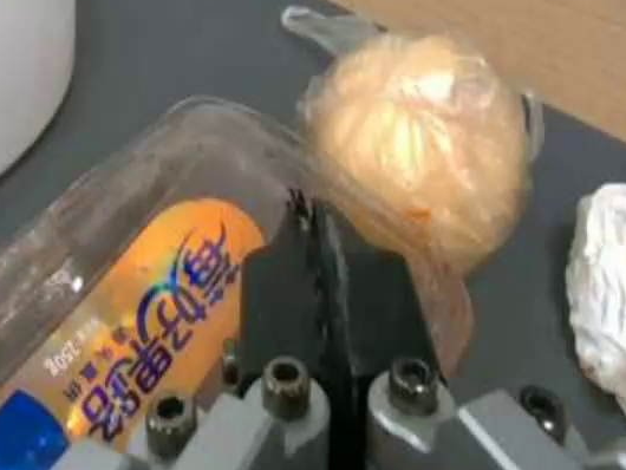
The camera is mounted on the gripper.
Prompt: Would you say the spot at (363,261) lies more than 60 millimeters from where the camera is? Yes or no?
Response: Yes

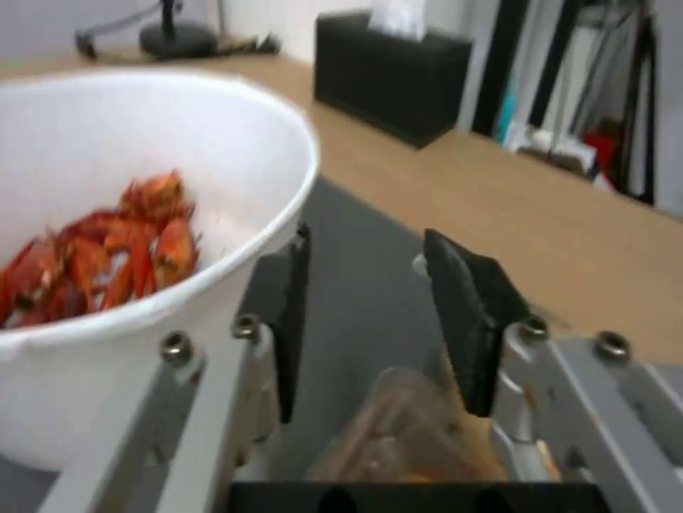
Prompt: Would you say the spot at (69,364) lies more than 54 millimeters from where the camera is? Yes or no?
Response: Yes

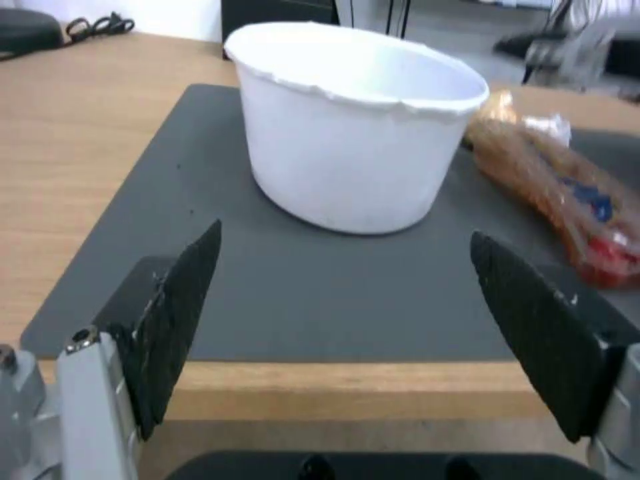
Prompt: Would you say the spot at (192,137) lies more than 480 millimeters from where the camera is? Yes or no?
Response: No

